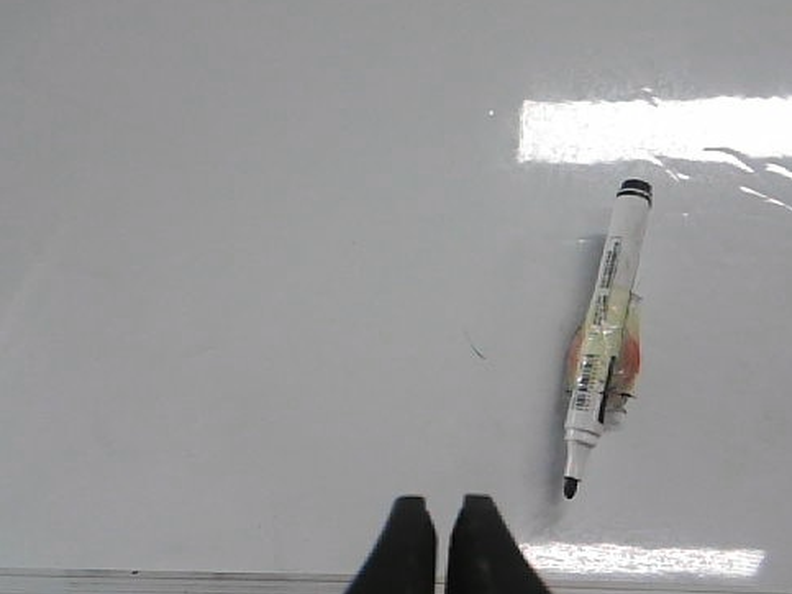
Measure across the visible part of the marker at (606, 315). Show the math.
Real span ≈ 13.8 cm
Opposite edges: (570, 498), (634, 179)
Span in the image = √((634 − 570)² + (498 − 179)²) = 325 px
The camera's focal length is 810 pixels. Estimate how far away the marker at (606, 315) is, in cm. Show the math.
Distance = focal length × real span ÷ span in the image = 810 × 13.8 ÷ 325 = 34.4 cm
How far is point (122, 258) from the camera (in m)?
0.357
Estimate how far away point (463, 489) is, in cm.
32.8
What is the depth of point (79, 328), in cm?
34.4
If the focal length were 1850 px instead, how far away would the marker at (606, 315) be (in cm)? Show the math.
Distance = focal length × real span ÷ span in the image = 1850 × 13.8 ÷ 325 = 78.6 cm
